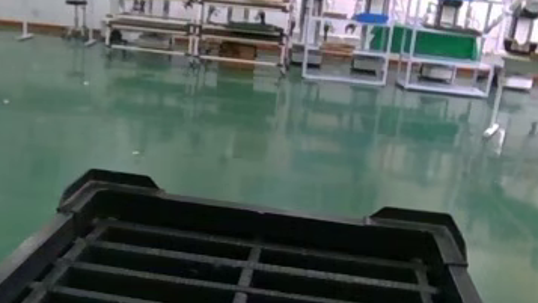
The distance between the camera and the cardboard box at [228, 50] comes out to 6173mm.
